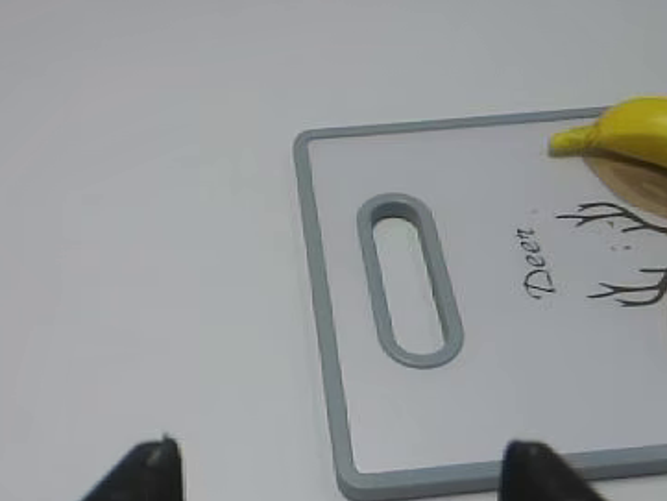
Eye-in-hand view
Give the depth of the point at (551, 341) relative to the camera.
It's 41.8 cm away.

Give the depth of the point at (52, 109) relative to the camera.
It's 53.9 cm away.

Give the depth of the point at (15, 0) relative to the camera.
It's 61.7 cm away.

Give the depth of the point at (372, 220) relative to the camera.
It's 47.1 cm away.

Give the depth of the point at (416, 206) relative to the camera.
It's 47.6 cm away.

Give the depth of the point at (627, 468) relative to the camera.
It's 37.8 cm away.

